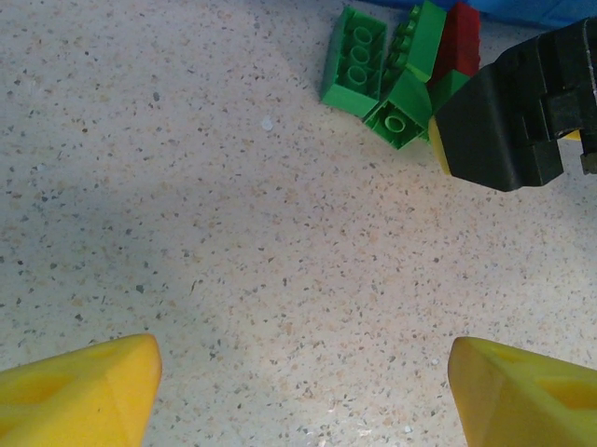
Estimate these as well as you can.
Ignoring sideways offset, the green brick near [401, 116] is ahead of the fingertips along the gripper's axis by 16 centimeters.
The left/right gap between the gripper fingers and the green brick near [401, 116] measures 6 centimeters right.
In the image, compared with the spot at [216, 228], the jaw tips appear lower.
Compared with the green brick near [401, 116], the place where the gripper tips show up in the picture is lower.
